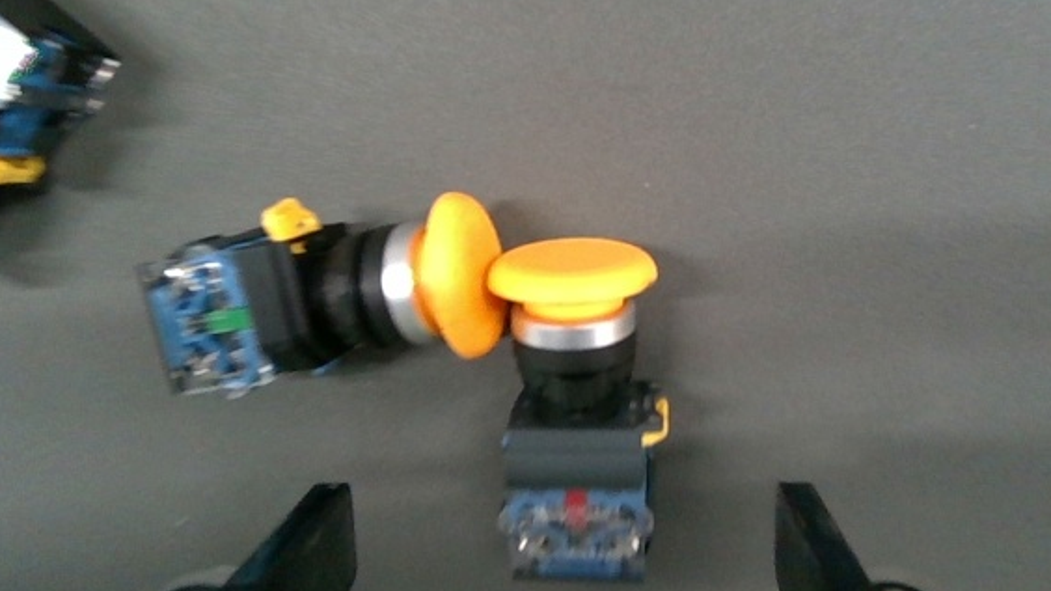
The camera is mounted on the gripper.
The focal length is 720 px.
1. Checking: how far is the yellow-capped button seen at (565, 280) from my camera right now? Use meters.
The yellow-capped button seen at (565, 280) sits about 0.159 meters away.
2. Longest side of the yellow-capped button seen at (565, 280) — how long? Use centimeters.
Somewhere around 3.7 centimeters.
